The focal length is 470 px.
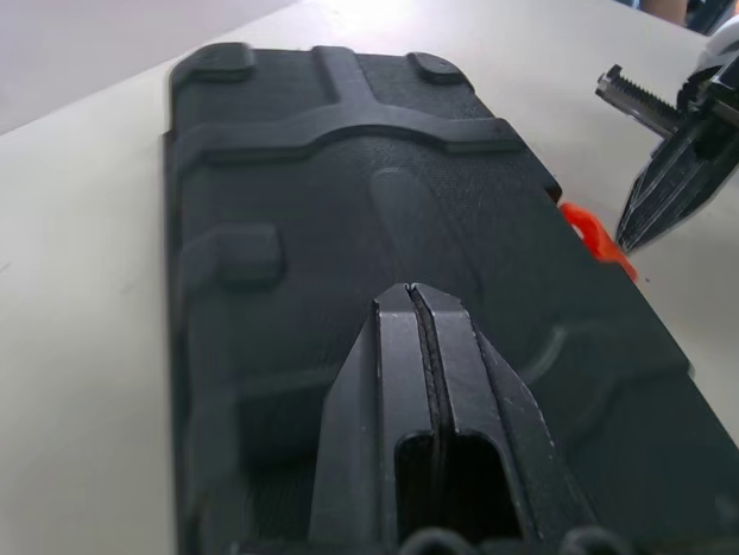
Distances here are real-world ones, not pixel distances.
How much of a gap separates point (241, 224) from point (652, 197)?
0.181 meters

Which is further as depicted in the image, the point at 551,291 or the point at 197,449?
the point at 551,291

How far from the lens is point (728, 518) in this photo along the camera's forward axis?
102 millimetres

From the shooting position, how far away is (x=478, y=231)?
14.7 centimetres

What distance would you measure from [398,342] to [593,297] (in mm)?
89

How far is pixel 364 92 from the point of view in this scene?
0.198m

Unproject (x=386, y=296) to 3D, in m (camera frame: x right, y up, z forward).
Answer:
(0.003, -0.003, 0.086)

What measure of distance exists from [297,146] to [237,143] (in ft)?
0.068

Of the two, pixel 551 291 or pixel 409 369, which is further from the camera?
pixel 551 291

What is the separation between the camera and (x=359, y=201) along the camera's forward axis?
15.0 centimetres

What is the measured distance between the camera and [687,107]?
8.78 inches

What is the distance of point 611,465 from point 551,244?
6.9 centimetres

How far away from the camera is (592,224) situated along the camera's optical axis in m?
0.178

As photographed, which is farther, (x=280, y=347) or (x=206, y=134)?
(x=206, y=134)

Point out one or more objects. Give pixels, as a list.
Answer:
- ribbed lid (303, 191)

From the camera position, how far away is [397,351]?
0.224 feet

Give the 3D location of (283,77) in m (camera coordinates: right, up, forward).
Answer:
(-0.036, 0.084, 0.198)

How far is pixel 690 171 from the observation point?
0.208 metres
